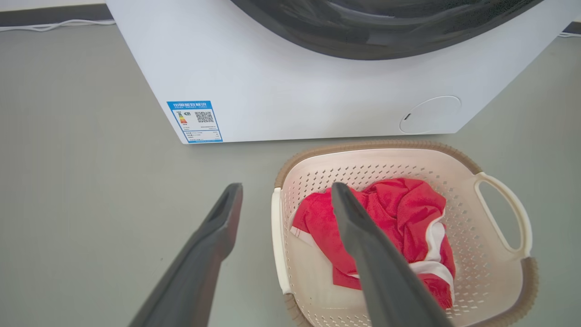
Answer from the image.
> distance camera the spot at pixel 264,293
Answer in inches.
Roughly 13.8 inches
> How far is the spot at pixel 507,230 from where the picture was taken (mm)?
Roughly 401 millimetres
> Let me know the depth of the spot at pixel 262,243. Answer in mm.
Roughly 384 millimetres
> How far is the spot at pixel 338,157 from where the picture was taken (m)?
Roughly 0.334 metres
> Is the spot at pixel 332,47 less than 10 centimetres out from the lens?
No
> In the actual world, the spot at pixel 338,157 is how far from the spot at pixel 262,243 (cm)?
Roughly 19.4 centimetres
